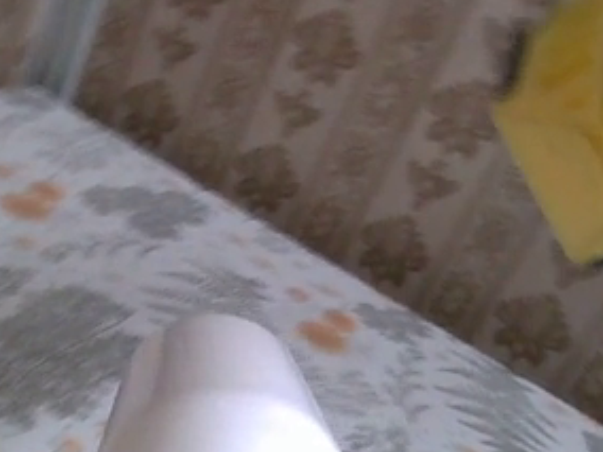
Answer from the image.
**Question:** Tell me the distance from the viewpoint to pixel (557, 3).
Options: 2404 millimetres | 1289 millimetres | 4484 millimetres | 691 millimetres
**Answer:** 691 millimetres

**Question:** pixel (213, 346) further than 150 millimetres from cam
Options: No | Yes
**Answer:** No

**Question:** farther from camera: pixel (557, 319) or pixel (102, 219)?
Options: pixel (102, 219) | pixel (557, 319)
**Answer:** pixel (557, 319)

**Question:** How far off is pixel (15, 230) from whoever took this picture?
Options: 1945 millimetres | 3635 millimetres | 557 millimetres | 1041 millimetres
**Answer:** 557 millimetres

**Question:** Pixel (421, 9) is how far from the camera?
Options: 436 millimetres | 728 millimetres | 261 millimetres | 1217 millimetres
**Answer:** 728 millimetres

